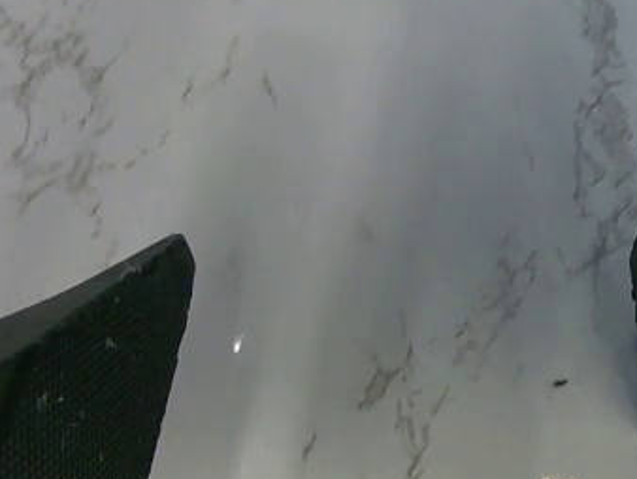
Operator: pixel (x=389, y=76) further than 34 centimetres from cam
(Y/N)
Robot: N.
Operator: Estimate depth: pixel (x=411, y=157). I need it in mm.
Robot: Approximately 198 millimetres.
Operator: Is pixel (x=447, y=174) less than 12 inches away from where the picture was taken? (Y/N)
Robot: Y.
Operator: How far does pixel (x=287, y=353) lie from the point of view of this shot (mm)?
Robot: Approximately 193 millimetres.
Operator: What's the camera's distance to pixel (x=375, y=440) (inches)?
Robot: Approximately 7.5 inches.
